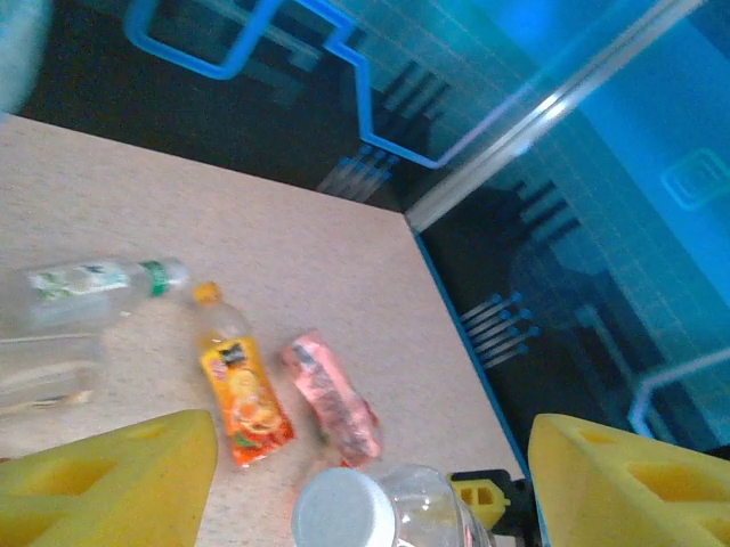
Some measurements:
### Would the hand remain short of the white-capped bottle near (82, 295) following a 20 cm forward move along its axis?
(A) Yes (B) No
A

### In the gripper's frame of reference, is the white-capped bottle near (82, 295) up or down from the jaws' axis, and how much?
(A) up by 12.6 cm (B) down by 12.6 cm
B

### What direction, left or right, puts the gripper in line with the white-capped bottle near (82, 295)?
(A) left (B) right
A

